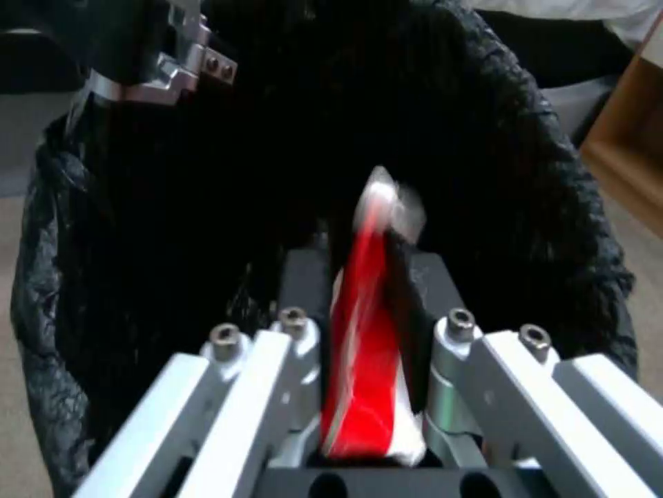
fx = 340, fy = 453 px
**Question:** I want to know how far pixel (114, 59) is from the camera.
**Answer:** ~4.7 inches.

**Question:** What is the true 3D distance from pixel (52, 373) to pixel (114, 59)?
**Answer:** ~3.5 inches.

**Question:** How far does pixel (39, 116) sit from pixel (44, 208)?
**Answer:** ~20.4 inches.

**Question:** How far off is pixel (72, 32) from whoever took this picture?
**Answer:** ~4.5 inches.

